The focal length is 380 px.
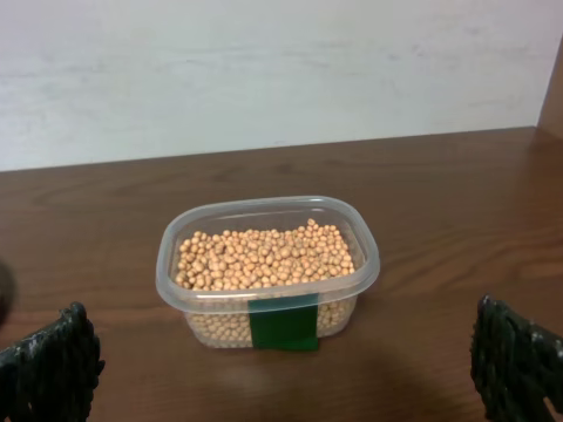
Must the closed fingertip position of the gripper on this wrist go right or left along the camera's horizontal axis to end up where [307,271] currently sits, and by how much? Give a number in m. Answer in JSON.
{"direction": "right", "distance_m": 0.021}

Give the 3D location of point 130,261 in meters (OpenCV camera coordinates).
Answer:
(-0.156, 0.053, 0.392)

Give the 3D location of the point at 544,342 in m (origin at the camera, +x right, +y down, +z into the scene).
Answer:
(0.048, 0.024, 0.070)

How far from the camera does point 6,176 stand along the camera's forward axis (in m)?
0.60

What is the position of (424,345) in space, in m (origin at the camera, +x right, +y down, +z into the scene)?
(0.108, 0.101, 0.288)

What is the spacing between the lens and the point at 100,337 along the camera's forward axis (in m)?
0.31

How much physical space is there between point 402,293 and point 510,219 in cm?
18.2

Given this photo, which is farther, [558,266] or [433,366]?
[558,266]

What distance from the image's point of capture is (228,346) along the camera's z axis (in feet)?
0.92

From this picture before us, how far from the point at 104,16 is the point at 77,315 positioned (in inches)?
20.45

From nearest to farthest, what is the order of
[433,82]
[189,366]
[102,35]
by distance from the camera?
[189,366] < [102,35] < [433,82]

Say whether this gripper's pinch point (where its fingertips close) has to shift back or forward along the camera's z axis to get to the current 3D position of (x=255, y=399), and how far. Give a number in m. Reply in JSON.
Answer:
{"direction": "forward", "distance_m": 0.163}

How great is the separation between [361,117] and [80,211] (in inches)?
17.20

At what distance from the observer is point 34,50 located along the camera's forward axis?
1.638 ft

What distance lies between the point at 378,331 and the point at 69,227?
0.37 m

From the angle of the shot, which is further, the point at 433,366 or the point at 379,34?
the point at 379,34

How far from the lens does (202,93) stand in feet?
1.83

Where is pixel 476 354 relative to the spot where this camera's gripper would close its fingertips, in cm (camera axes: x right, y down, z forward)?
(4.8, 0.0, -0.5)

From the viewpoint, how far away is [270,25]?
20.59 inches

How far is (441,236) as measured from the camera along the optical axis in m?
0.40

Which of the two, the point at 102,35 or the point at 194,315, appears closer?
the point at 194,315

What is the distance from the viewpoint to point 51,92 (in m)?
0.53

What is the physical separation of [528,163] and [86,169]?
662 mm

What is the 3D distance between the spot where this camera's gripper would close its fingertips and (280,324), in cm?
17.3

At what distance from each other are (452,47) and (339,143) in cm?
22.0

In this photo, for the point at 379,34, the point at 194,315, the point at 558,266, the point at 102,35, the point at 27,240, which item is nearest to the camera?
the point at 194,315

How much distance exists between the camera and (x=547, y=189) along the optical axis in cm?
47.2
